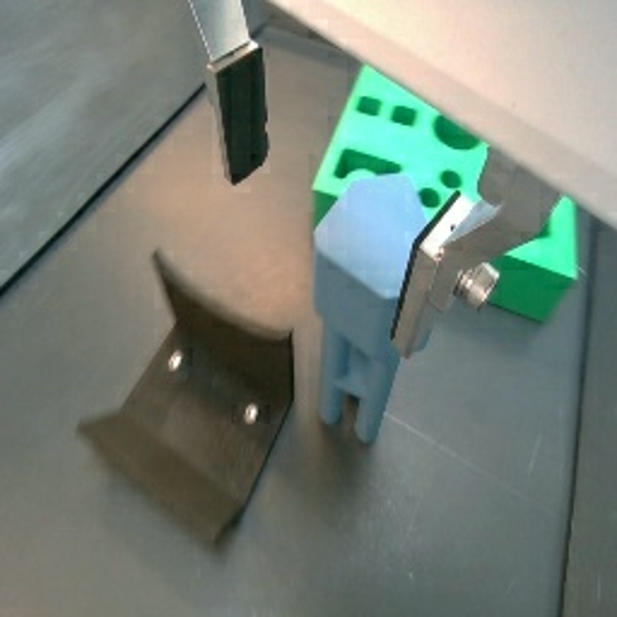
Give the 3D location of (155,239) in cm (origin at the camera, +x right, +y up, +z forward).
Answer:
(-15.3, 5.4, 39.2)

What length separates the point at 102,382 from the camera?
12.51 inches

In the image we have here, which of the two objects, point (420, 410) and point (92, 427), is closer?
point (92, 427)

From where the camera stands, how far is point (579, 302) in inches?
13.85

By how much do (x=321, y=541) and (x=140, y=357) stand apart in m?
0.191

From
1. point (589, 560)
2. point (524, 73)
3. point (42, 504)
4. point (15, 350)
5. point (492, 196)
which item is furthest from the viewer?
point (15, 350)

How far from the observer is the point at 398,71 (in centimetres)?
7.3

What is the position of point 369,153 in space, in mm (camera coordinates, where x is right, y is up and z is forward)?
(69, 117, 376)

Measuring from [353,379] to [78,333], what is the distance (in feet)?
0.830

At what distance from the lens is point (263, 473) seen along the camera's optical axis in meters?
0.283

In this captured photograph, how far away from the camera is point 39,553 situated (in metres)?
0.259

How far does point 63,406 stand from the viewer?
30.8cm

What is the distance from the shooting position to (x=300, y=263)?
0.376 metres

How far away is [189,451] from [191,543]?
48mm

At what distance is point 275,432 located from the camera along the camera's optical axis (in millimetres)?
291

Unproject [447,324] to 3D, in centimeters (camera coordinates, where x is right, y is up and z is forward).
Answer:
(13.3, -1.1, 34.3)

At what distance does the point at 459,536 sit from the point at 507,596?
0.123 feet

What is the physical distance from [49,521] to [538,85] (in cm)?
33.5

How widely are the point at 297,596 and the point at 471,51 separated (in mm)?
256

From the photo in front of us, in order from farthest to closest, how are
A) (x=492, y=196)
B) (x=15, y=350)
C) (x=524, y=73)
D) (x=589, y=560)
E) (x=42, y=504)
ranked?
(x=15, y=350), (x=42, y=504), (x=589, y=560), (x=492, y=196), (x=524, y=73)

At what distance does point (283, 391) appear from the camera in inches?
11.97

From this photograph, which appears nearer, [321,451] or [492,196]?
[492,196]

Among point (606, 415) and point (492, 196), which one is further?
point (606, 415)
